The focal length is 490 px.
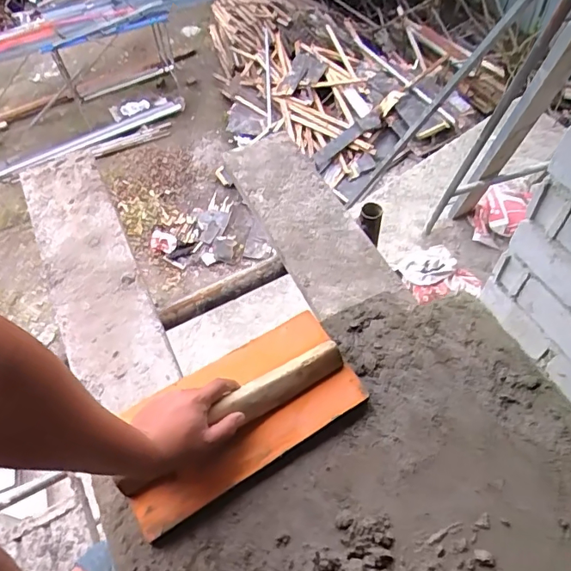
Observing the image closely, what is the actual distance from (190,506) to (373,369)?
0.304m

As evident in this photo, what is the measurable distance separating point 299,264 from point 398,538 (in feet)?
1.432

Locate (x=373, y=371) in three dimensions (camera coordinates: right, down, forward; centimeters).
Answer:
(12.6, 12.2, 70.2)

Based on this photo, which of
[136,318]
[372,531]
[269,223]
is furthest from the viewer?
[269,223]

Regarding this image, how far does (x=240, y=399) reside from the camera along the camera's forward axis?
63.1cm

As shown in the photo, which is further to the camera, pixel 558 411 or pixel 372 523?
pixel 558 411

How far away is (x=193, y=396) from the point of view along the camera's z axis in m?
0.584

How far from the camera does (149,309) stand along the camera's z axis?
81.0cm

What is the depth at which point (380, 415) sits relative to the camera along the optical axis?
0.664 meters

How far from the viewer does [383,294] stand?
784mm

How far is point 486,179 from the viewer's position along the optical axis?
2.586m

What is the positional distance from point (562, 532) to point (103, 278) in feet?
2.505

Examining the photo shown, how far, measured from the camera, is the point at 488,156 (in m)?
2.383

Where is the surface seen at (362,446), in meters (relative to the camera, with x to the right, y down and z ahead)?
(0.101, 0.211, 0.642)

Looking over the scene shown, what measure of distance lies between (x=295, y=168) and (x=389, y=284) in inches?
12.96

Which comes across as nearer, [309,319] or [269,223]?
[309,319]

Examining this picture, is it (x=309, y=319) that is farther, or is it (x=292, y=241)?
(x=292, y=241)

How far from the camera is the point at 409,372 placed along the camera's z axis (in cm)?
69.9

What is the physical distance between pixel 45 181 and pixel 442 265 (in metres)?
2.138

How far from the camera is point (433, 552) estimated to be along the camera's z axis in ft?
1.890

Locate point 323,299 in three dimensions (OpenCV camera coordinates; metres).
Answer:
(0.064, 0.024, 0.815)

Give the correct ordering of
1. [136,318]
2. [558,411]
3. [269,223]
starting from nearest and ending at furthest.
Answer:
[558,411] → [136,318] → [269,223]

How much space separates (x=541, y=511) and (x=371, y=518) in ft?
0.673
